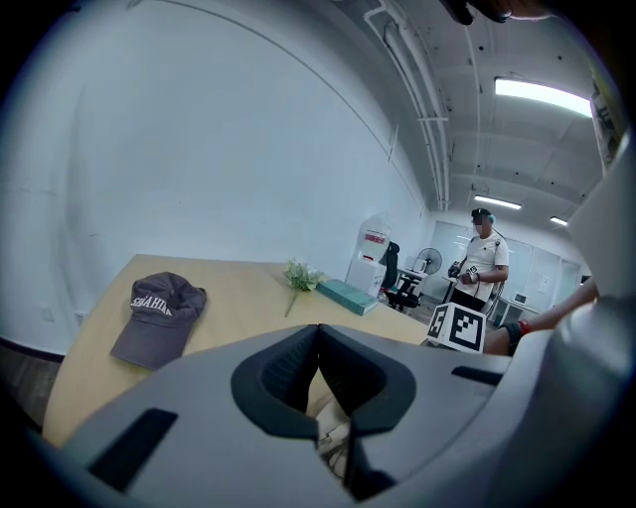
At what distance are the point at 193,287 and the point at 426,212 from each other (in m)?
5.593

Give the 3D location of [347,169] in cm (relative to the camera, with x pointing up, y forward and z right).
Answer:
(80.1, 132.0, 26.5)

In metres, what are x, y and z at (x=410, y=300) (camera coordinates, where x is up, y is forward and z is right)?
(-0.775, 2.158, 1.476)

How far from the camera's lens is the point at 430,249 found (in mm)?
4189

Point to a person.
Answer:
(484, 264)

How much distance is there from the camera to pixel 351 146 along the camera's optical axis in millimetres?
1274

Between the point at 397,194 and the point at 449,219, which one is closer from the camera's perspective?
the point at 397,194

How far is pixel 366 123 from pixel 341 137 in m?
0.546

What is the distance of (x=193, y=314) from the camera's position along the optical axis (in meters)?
0.270

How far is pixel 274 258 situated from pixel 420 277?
263.7 cm

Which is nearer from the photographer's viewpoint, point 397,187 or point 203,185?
point 203,185

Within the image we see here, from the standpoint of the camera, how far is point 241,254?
2.850 ft

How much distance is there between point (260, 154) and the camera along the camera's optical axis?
780 mm

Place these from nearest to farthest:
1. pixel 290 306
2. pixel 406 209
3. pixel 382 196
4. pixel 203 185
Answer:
1. pixel 290 306
2. pixel 203 185
3. pixel 382 196
4. pixel 406 209

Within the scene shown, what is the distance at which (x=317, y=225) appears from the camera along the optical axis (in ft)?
4.076

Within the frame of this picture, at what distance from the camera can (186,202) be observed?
1.951ft

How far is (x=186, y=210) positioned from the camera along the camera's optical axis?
23.79 inches

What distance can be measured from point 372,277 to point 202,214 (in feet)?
5.257
